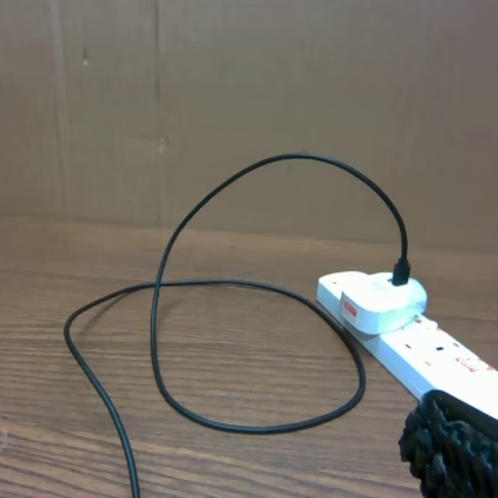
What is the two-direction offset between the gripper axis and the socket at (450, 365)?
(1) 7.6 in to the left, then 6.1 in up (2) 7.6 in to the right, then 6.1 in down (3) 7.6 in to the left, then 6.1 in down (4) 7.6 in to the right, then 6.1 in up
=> (2)
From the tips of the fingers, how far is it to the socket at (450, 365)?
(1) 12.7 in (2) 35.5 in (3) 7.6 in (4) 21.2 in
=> (1)
